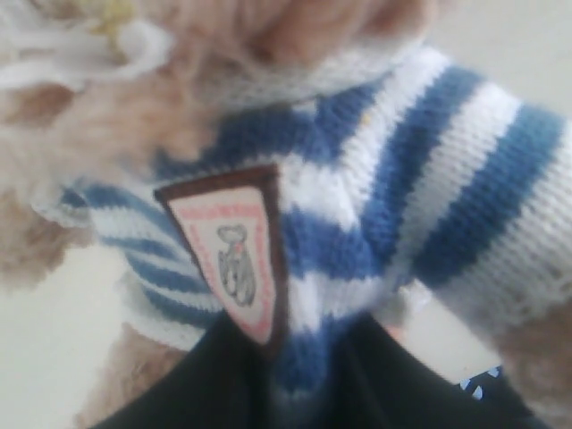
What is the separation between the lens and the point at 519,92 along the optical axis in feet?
0.728

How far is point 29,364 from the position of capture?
32.1 cm

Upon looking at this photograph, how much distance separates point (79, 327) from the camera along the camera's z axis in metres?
0.302

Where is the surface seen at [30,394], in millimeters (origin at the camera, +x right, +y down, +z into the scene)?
(-192, 151, 336)

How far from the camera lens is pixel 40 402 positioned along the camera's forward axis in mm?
339

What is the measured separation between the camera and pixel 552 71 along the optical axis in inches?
8.49

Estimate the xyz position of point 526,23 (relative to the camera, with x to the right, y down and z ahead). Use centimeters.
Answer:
(11.4, -8.0, 20.8)

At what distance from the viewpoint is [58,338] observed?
30.7cm

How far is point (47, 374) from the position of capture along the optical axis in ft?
1.066

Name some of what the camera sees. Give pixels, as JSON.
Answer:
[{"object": "shield-shaped chest badge", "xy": [234, 259]}]

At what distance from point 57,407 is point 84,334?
3.32 inches

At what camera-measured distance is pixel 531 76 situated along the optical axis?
0.714 feet
